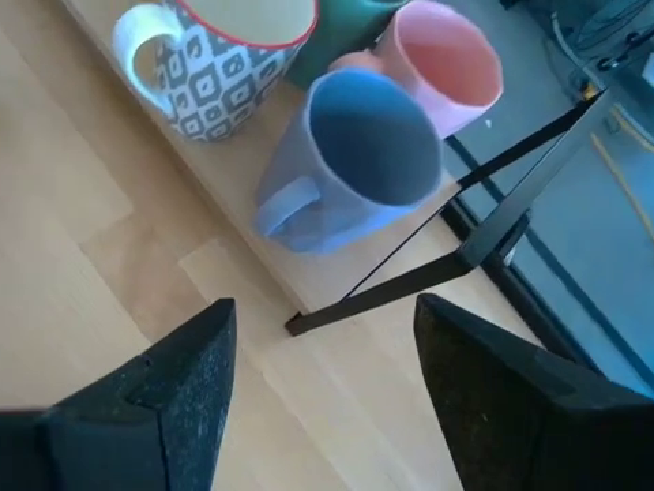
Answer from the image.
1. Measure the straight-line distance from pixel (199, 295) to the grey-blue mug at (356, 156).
14.3 centimetres
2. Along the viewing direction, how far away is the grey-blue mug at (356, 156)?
29.1 centimetres
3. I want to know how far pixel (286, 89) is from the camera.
35.2 centimetres
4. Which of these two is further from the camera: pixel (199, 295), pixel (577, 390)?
pixel (199, 295)
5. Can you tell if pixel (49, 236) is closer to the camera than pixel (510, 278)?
yes
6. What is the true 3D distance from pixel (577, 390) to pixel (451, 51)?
30.9 centimetres
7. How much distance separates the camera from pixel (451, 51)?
32.6 centimetres
